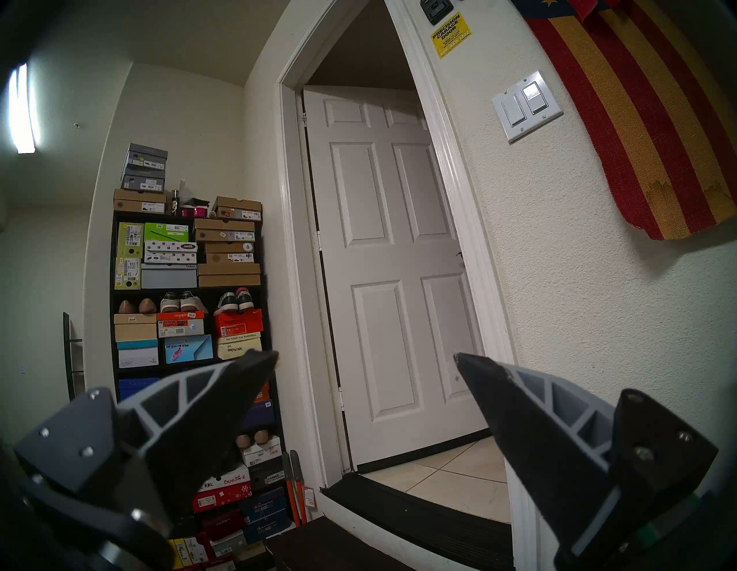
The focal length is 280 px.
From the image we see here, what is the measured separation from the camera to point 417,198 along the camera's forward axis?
1456mm

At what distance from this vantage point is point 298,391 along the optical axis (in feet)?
3.943

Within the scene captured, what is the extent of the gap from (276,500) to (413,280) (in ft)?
4.201

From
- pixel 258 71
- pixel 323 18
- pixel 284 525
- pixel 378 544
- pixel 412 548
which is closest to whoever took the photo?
pixel 412 548

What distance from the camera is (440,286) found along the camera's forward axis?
4.475ft

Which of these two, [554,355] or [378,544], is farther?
[378,544]

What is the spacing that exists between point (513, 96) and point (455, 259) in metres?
0.961

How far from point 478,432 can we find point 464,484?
16.08 inches

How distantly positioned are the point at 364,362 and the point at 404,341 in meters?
0.202

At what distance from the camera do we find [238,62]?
181.0cm

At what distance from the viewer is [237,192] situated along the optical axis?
1785 millimetres

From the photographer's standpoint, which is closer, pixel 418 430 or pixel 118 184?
pixel 418 430

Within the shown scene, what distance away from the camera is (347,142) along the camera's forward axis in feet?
4.790

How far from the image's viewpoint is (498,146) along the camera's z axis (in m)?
0.539

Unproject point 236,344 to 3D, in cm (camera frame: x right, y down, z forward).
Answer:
(-62.3, 29.3, 130.9)

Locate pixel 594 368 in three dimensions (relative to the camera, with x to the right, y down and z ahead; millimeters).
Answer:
(374, 139, 407)

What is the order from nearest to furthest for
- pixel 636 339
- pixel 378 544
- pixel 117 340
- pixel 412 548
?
pixel 636 339
pixel 412 548
pixel 378 544
pixel 117 340

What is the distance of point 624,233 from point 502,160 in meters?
0.267

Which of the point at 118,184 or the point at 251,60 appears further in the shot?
the point at 251,60

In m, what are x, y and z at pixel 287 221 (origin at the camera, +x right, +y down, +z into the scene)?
(-0.369, -0.293, 1.296)

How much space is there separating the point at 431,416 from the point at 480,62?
1276 millimetres

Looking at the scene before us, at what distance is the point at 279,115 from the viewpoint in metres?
1.413

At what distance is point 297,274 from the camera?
1236 millimetres
